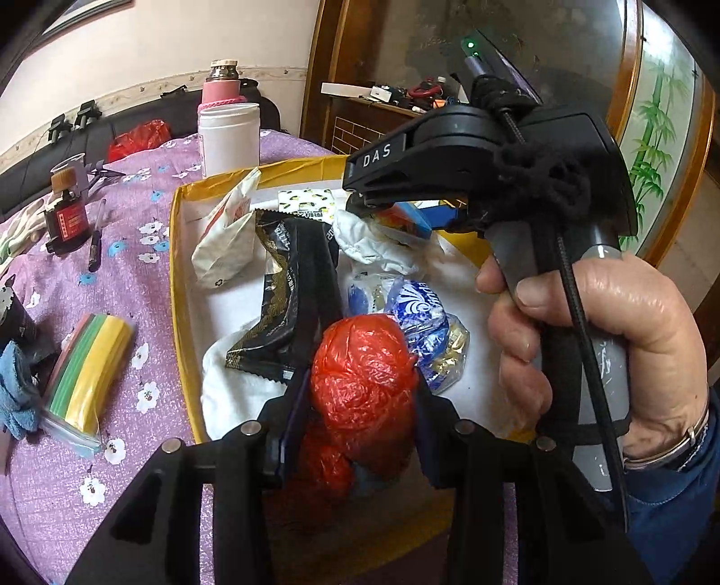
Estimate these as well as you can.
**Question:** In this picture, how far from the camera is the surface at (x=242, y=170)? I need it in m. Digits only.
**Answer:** 0.246

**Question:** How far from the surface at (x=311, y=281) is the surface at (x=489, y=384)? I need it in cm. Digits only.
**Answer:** 12.7

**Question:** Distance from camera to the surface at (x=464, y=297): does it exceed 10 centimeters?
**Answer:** yes

